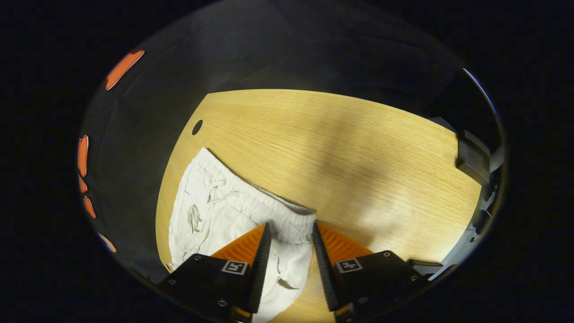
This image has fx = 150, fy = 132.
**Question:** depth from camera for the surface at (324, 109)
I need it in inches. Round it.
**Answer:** 7

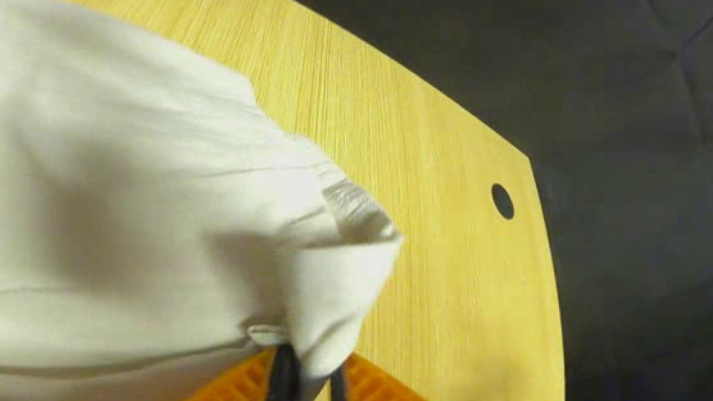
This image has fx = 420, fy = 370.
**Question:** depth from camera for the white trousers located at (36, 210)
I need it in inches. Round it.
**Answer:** 4

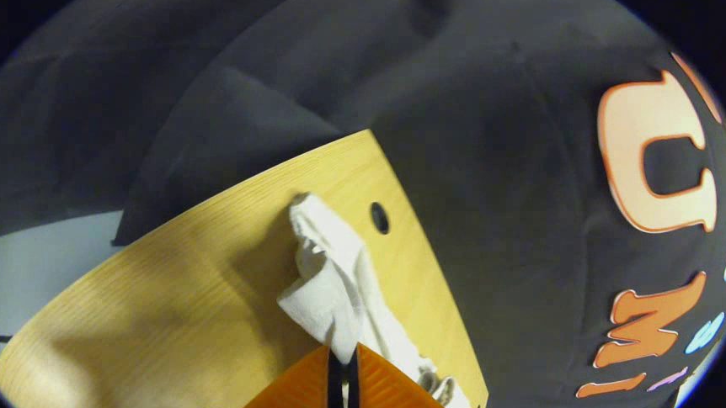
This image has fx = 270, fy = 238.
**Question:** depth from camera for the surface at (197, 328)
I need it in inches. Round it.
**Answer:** 5

